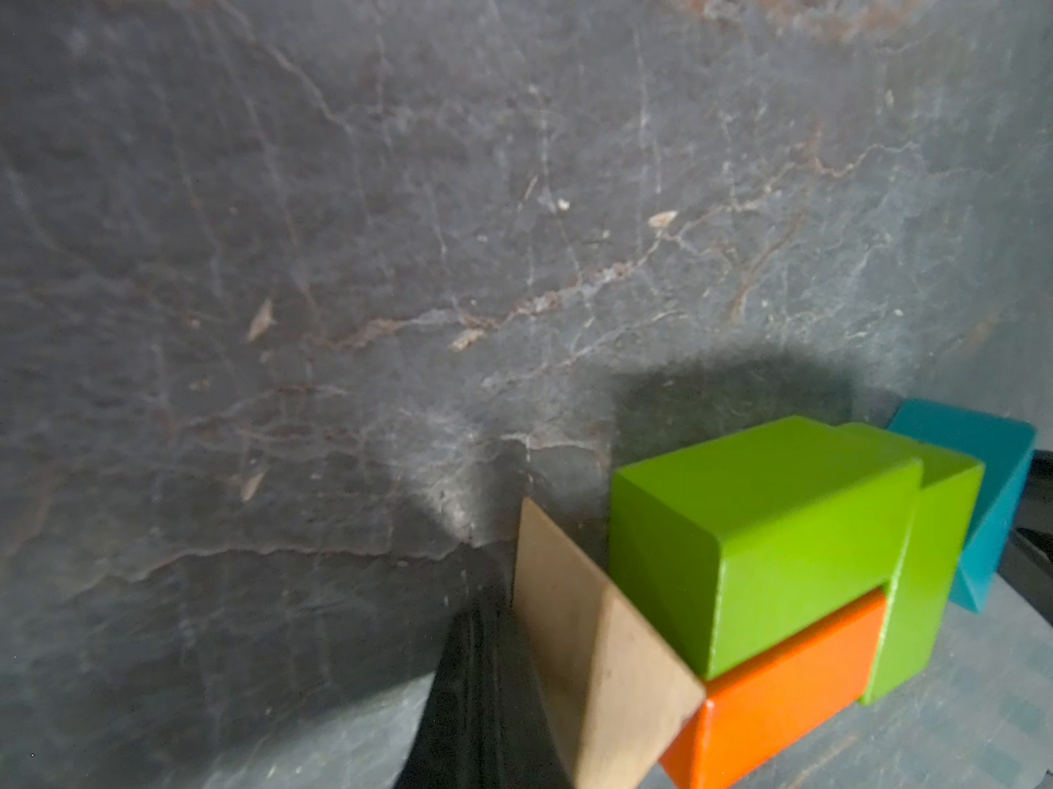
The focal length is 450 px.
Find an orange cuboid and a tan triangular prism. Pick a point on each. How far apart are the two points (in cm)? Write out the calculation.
Orange cuboid: pixel (790, 687), depth ~ 9.6 cm
Tan triangular prism: pixel (621, 690), depth ~ 7.6 cm
Offset in the image plane ~ 4.4 cm
Depth offset = 9.6 - 7.6 = 2.0 cm
Distance = sqrt(offset in the image plane**2 + depth offset**2) = sqrt(4.4**2 + 2.0**2) = 4.8 cm
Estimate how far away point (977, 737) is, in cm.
28.1
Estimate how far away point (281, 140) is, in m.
0.06
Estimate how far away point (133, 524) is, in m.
0.07
